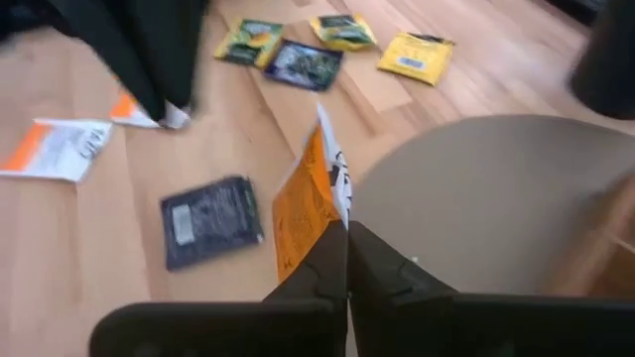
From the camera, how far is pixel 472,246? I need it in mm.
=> about 241 mm
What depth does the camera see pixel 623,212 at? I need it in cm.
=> about 20.0 cm
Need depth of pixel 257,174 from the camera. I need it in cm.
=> about 28.1 cm
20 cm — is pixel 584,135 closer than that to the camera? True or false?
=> false
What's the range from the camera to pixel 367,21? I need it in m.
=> about 0.398 m
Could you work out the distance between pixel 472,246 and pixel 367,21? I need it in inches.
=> about 11.7 in
